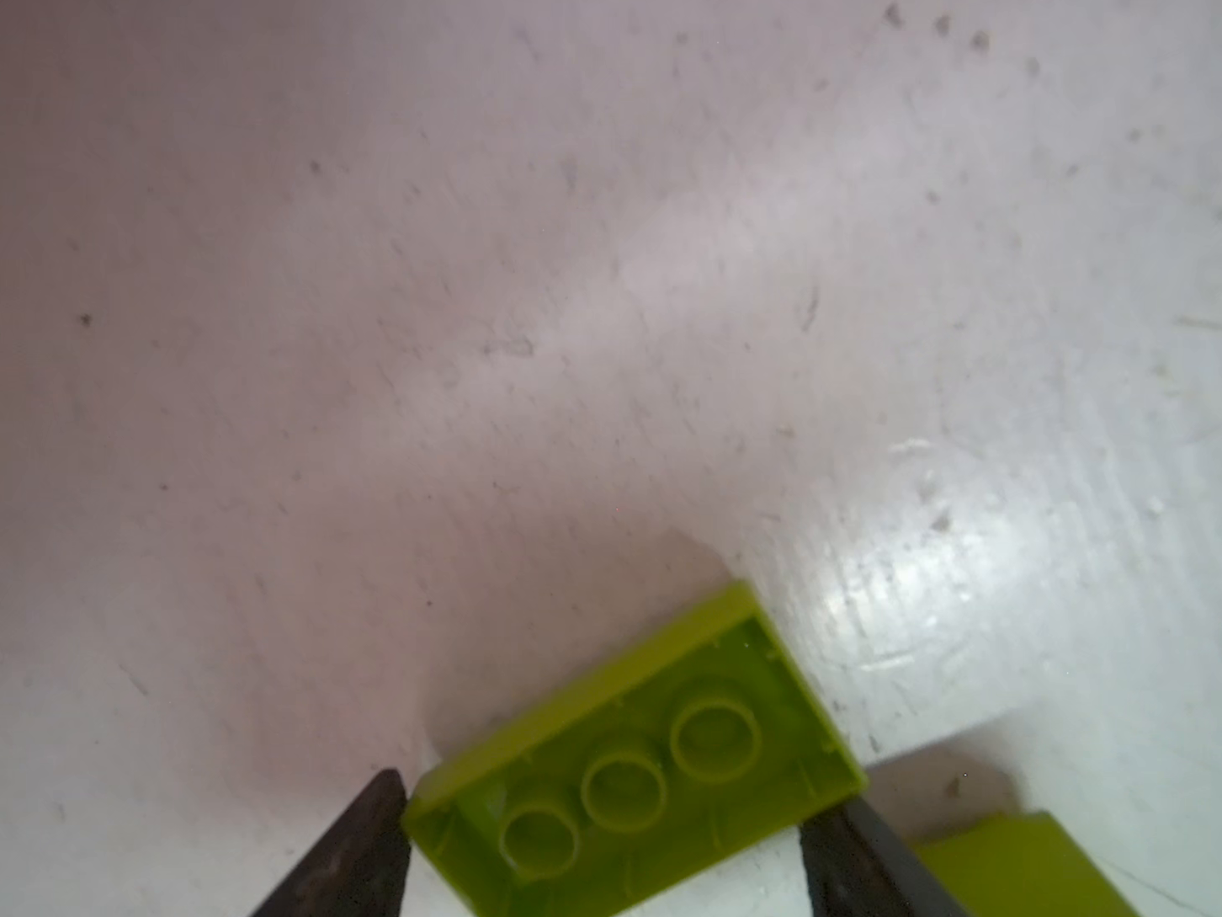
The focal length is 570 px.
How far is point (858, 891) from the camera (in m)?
0.075
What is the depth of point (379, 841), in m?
0.084
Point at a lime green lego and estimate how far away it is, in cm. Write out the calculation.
Location: (684, 753)
Edge pixels: (458, 894), (805, 683)
Span in pixels = sqrt((805 - 458)^2 + (894 - 683)^2) = 406 px
Actual span ≈ 6.3 cm
Depth = focal length * actual span / span in pixels = 570 * 6.3 / 406 = 8.8 cm
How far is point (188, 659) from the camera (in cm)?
10.0
